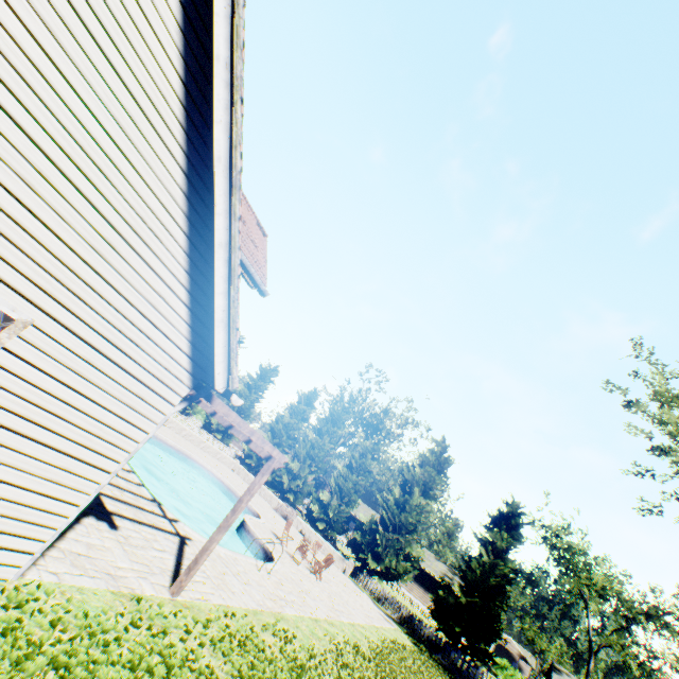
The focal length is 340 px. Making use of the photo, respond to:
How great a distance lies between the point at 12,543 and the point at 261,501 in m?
26.4

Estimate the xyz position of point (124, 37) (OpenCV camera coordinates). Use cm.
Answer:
(-223, -314, 353)

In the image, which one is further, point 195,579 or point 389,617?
point 389,617

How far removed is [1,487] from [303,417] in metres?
36.1

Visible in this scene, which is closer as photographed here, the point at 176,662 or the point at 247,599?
the point at 176,662

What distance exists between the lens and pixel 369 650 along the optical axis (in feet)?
41.1

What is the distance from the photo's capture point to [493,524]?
2562 centimetres

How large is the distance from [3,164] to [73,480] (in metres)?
3.67

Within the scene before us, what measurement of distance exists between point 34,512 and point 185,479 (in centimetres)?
2207

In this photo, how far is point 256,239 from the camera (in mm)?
7625

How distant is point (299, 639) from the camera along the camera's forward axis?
899 cm

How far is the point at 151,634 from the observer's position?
4.99 m

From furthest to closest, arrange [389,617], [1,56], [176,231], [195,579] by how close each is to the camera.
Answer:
1. [389,617]
2. [195,579]
3. [176,231]
4. [1,56]

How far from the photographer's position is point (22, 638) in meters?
3.60

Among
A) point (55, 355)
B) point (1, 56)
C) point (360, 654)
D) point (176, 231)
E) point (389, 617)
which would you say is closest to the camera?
point (1, 56)

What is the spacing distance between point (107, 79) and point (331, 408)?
110 feet

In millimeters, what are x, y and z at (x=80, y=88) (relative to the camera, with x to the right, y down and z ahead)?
(-2591, -2506, 3391)

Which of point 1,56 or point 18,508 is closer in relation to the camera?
point 1,56

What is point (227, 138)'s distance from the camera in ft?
13.8

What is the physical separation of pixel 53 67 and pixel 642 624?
175 ft

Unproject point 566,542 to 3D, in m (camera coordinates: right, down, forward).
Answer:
(23.75, 21.30, 35.59)

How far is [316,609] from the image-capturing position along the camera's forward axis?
12148mm

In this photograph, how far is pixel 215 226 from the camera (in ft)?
14.5
